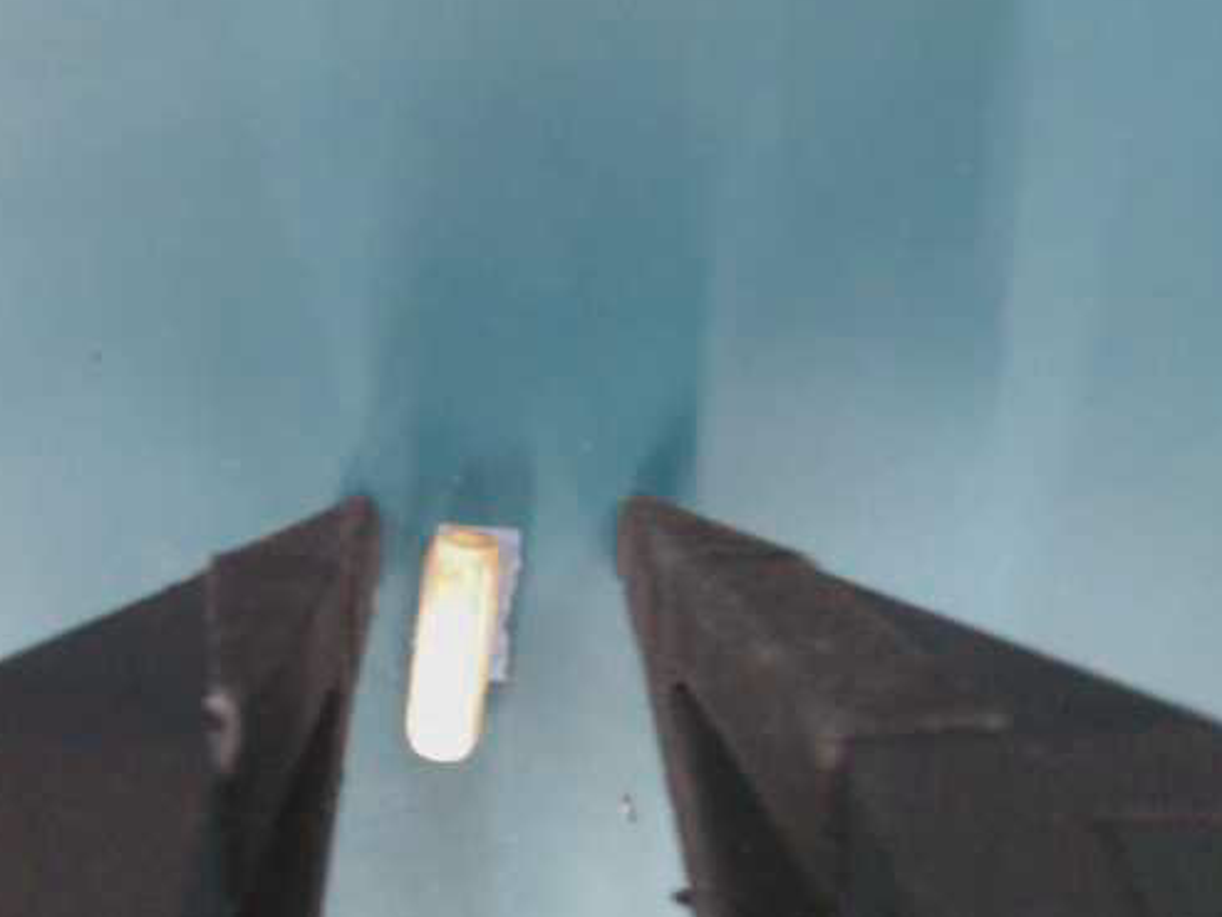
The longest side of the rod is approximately 1.0 inches.
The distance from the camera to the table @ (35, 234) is 6.3 inches.
